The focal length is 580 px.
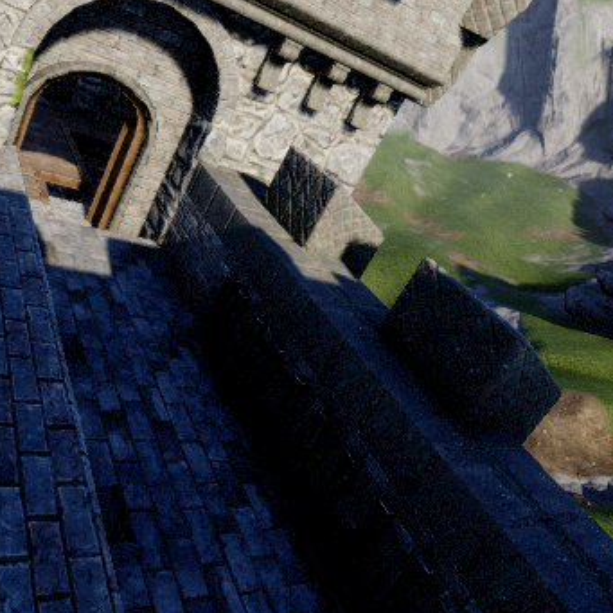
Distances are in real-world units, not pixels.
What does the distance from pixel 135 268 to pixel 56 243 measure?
1.23 metres

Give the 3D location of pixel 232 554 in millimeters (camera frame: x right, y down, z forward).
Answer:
(-689, 2127, 5349)

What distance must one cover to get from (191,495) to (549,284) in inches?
2462

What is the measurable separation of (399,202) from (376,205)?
205 inches

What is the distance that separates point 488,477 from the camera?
515cm

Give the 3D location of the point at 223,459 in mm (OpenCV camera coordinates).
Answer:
(-907, 1558, 6243)

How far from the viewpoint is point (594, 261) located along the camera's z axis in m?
67.2

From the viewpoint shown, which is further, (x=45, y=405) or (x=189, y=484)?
(x=189, y=484)

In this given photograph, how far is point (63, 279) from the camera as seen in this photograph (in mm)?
7300

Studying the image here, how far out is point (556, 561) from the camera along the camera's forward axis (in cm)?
465

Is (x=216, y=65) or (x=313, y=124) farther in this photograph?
(x=313, y=124)

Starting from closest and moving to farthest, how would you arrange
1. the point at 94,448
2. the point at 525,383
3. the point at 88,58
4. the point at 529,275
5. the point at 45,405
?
the point at 45,405 < the point at 94,448 < the point at 525,383 < the point at 88,58 < the point at 529,275

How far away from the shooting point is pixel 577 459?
3342 cm

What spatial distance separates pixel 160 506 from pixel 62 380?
5.31 feet

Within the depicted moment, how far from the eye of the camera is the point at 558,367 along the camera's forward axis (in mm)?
41481

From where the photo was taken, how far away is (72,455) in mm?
3878

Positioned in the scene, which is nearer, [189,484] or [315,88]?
[189,484]

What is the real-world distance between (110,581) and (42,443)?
102 centimetres

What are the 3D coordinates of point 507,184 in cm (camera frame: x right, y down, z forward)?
(2702, -1733, 8209)

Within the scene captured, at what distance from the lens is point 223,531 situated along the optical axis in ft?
18.1

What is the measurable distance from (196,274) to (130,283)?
0.98m

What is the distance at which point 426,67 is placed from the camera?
372 inches

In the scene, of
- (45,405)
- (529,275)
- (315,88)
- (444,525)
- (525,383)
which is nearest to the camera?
(45,405)
